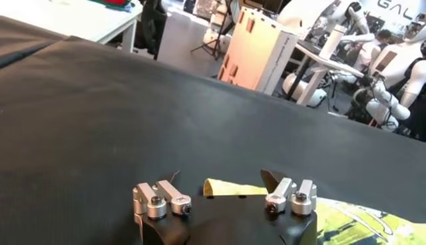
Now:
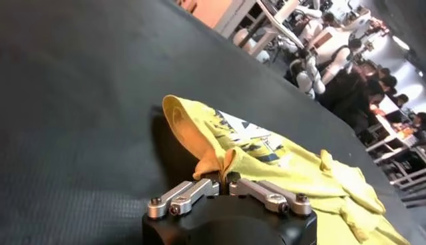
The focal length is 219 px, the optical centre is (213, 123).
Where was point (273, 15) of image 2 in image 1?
[317, 54]
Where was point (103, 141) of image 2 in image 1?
out of view
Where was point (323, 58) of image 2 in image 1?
[393, 79]
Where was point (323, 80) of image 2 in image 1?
[402, 103]
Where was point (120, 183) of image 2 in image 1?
out of view
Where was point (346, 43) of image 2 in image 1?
[419, 55]
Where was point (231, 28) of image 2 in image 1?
[276, 78]
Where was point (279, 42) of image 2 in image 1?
[333, 77]
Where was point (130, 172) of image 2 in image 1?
out of view
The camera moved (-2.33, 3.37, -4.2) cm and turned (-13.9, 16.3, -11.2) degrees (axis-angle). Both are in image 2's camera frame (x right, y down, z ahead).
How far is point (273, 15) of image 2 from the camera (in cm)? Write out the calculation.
Match in image 1: (317, 54)
Lens distortion: small
With the camera's turn undone = (317, 54) rotated by (13.9, -16.3, 11.2) degrees = (271, 17)
Shift in x = 271 - 273 = -2 px, too small to triangulate
Depth ≈ 140.1 cm
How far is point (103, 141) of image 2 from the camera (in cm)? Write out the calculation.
Match in image 1: out of view, so can't triangulate
Depth ≈ 19.4 cm
